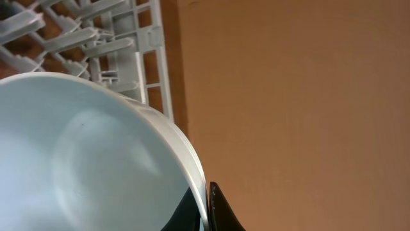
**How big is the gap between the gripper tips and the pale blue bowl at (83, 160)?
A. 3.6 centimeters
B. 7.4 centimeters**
B

